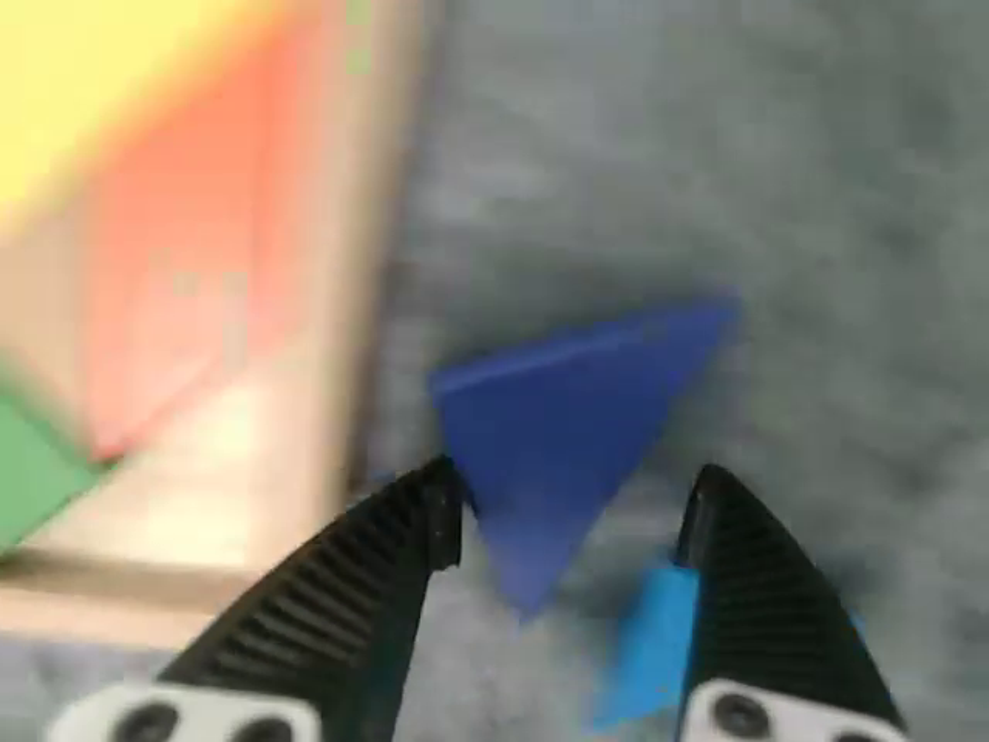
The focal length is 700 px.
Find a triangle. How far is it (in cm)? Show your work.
Pixel: (563, 419)
Opposite edges: (479, 357), (637, 467)
Apparent size = √((637 − 479)² + (467 − 357)²) = 193 px
Real size ≈ 3.0 cm
Depth = focal length × real size ÷ apparent size = 700 × 3.0 ÷ 193 = 10.9 cm
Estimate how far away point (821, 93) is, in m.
0.098
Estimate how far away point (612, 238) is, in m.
0.106
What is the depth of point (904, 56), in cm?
9.7
